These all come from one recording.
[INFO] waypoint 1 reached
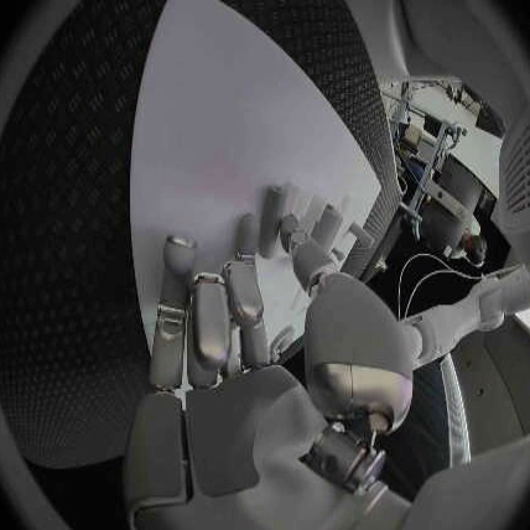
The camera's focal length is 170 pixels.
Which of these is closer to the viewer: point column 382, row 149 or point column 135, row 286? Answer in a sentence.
Comparing point column 382, row 149 and point column 135, row 286, the smaller distance from the camera belongs to point column 135, row 286.
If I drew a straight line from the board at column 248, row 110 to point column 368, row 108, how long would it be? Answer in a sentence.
Measured point to point, the board at column 248, row 110 and point column 368, row 108 are 17 centimetres apart.
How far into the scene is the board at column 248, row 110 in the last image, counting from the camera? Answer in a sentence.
The camera sees the board at column 248, row 110 in the last image at a depth of 8 centimetres.
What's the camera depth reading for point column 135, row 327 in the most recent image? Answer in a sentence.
Along the camera's viewing axis, point column 135, row 327 in the most recent image is 11 centimetres out.
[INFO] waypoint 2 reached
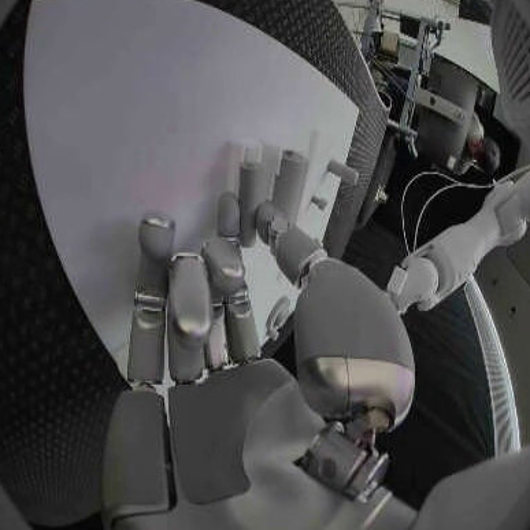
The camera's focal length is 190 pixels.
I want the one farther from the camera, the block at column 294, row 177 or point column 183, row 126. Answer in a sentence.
In terms of distance to the camera, between the block at column 294, row 177 and point column 183, row 126 the larger belongs to the block at column 294, row 177.
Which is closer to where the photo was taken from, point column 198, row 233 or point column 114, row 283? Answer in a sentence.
Of point column 198, row 233 and point column 114, row 283, the shallower in depth is point column 114, row 283.
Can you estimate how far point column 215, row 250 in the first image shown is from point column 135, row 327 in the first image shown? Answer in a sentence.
Point column 215, row 250 in the first image shown lies at a distance from point column 135, row 327 in the first image shown of about 9 centimetres.
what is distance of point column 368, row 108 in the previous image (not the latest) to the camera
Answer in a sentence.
The depth at point column 368, row 108 in the previous image (not the latest) is 15 centimetres.
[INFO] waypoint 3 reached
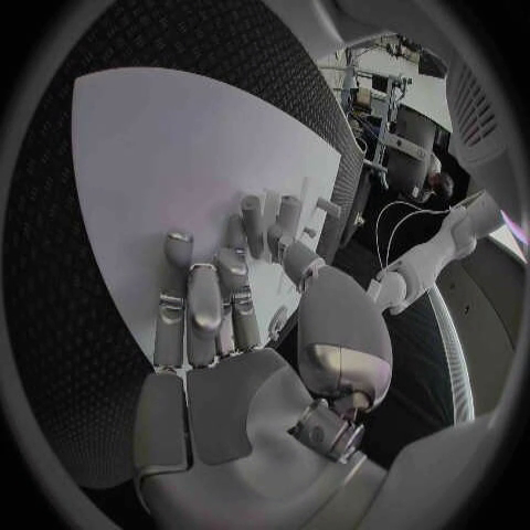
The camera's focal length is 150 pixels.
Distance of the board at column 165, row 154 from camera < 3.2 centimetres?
No.
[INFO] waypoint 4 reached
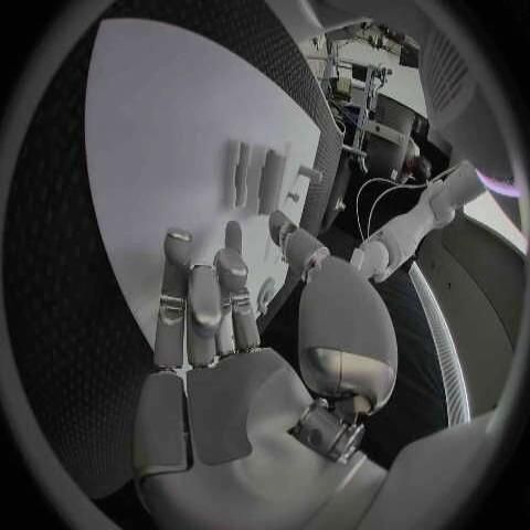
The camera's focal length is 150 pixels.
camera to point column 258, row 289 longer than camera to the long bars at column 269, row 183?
Yes.
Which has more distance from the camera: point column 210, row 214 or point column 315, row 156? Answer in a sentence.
Between point column 210, row 214 and point column 315, row 156, the one that lies farther from the camera is point column 315, row 156.
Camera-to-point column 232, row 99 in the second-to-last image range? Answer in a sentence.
From the lens, point column 232, row 99 in the second-to-last image is about 8 centimetres away.
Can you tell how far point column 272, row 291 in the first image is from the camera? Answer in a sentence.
Relative to the camera, point column 272, row 291 in the first image sits at a depth of 21 centimetres.
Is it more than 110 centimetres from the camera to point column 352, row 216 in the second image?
No.
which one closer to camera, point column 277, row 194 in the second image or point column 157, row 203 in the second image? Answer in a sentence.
Of the two, point column 277, row 194 in the second image and point column 157, row 203 in the second image, the one nearest the camera is point column 157, row 203 in the second image.
